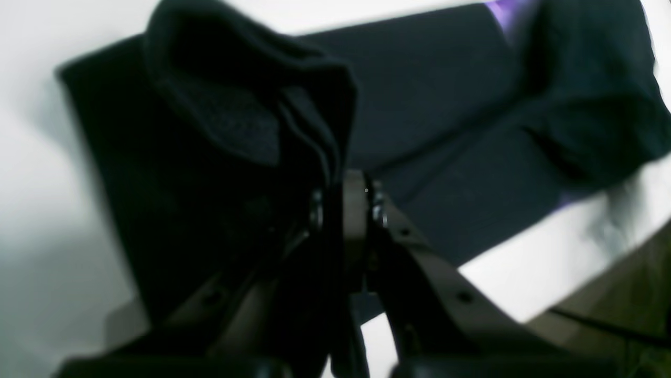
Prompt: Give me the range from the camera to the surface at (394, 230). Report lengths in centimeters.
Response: 8.5 centimetres.

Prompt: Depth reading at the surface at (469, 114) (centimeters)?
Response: 19.4 centimetres.

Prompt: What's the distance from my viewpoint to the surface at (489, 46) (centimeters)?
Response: 21.1 centimetres.

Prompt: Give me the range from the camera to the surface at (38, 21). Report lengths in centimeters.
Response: 13.4 centimetres.

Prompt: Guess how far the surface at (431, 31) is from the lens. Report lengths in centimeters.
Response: 19.6 centimetres.

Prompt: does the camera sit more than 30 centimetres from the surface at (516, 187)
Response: No.

